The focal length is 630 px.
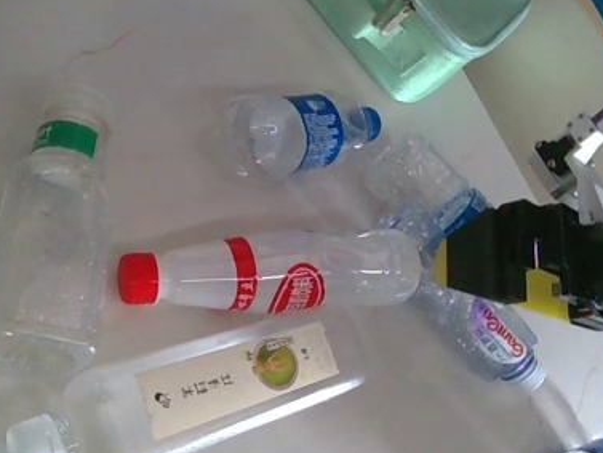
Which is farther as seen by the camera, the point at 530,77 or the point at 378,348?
the point at 530,77

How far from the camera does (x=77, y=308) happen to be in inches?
12.14

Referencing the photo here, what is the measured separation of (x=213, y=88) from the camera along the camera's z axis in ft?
1.61

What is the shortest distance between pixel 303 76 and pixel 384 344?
243 mm

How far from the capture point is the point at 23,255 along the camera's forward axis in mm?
304

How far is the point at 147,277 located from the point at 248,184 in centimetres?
13.7

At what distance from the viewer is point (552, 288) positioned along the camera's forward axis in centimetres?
39.7

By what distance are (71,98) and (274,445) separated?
9.48 inches

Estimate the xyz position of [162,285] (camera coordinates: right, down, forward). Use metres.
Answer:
(-0.080, 0.034, 0.357)

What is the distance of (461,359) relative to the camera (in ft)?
1.71

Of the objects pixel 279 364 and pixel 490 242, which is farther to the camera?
pixel 490 242

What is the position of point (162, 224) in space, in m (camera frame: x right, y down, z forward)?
(-0.091, -0.001, 0.408)

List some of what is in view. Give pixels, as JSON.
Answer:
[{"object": "clear green-ringed bottle", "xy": [39, 261]}]

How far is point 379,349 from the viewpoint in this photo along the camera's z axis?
1.553 feet

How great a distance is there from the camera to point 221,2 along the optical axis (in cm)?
53.8

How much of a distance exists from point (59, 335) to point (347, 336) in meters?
0.22

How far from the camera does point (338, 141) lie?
469mm
